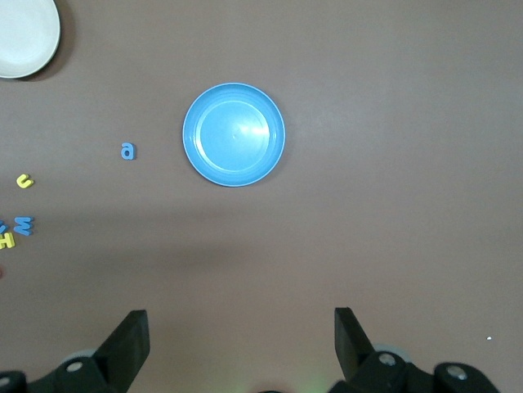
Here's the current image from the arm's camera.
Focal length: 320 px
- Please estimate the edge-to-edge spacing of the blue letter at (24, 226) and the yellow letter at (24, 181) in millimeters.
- 60 mm
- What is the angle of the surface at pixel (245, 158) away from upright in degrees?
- 89 degrees
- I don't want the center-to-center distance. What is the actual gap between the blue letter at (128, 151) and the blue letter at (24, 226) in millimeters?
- 229 mm
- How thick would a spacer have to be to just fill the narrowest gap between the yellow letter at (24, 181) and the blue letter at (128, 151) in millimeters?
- 188 mm
